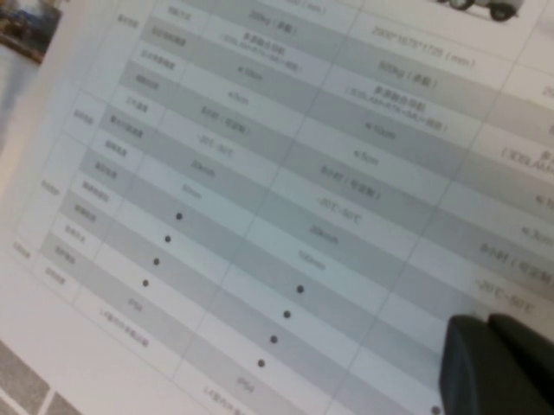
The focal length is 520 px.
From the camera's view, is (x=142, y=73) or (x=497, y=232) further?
(x=142, y=73)

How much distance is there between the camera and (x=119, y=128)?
0.553 ft

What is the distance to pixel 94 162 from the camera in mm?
171

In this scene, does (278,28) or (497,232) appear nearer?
(497,232)

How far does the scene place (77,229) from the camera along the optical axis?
0.17 m

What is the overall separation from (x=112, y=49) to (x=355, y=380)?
12.8 cm

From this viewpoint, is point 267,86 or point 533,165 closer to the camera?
point 533,165

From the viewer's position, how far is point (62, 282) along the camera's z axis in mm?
171

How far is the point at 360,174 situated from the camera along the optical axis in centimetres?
13.8

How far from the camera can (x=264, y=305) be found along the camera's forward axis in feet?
0.47

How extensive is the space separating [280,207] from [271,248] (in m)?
0.01

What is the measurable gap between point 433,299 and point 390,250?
1.6cm

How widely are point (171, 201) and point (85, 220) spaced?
0.108 feet

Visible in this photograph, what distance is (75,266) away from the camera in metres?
0.17

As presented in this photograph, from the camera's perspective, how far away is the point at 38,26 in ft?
0.62

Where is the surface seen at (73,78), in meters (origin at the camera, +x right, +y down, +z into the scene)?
(-0.068, -0.048, 0.179)

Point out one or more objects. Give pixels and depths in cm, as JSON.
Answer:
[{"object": "printed table", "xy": [260, 172], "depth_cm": 14.8}]

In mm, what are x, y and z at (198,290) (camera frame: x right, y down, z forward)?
(-22, 21, 152)
